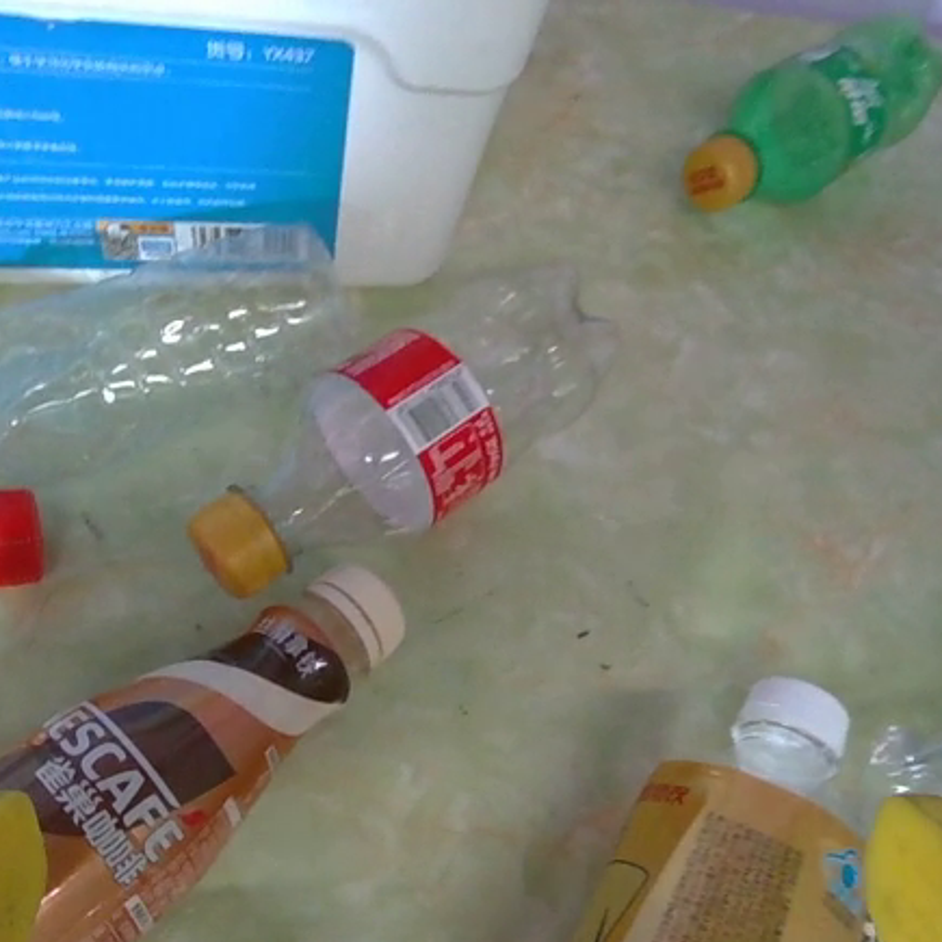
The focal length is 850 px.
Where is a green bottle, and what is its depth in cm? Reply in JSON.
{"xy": [821, 109], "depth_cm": 37.2}
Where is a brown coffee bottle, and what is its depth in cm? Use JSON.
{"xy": [139, 791], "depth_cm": 19.8}
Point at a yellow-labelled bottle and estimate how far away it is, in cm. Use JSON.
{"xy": [724, 910], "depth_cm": 20.2}
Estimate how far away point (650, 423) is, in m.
0.35
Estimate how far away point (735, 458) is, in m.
0.35
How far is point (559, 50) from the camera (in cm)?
44.7
